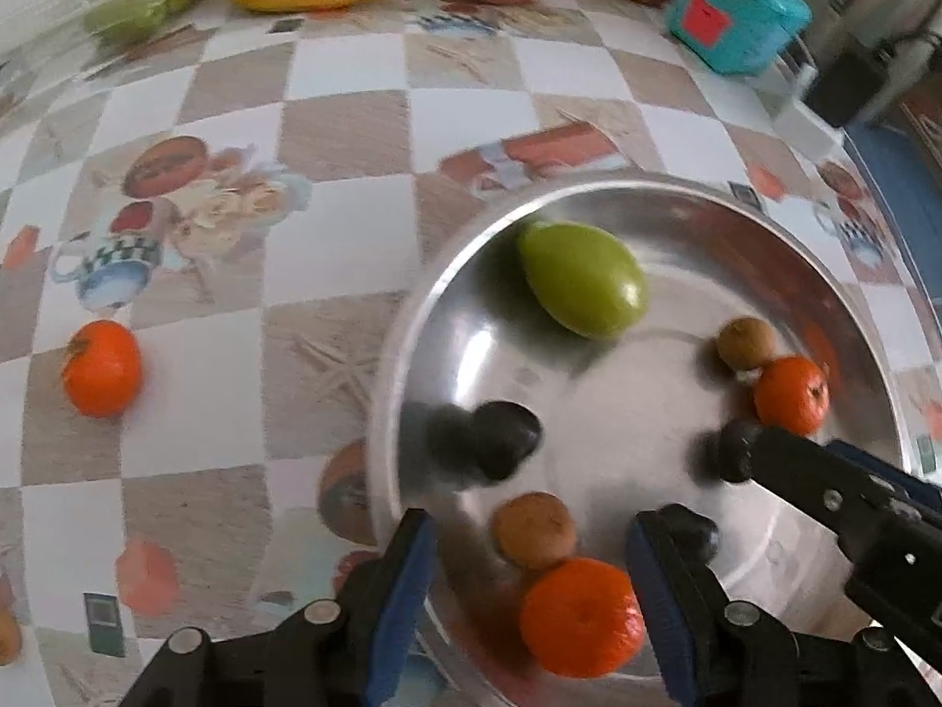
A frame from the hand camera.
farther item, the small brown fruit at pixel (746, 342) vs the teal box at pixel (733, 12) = teal box
